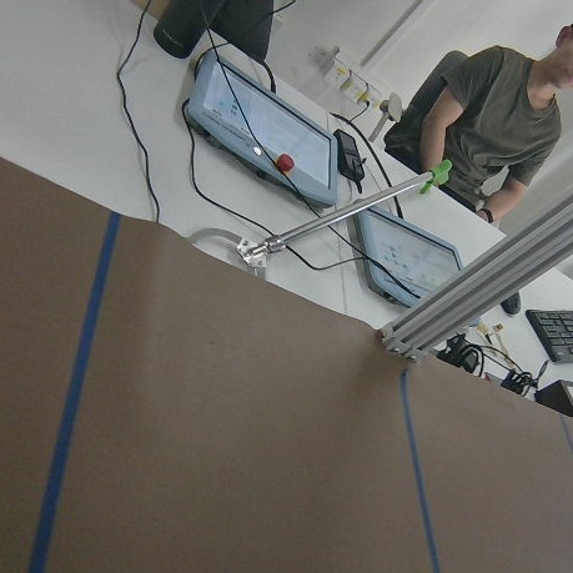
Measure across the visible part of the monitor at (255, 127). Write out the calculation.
Actual size ≈ 29.6 cm
Edge pixels: (196, 86), (336, 182)
Size in pixels = √((336 - 196)² + (182 - 86)²) = 170 px
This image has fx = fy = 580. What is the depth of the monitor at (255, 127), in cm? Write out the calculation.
Distance = focal length · actual size / size in pixels = 580 · 29.6 / 170 = 101.0 cm
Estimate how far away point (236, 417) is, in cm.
56.5
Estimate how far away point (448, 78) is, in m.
1.928
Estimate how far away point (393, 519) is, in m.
0.630
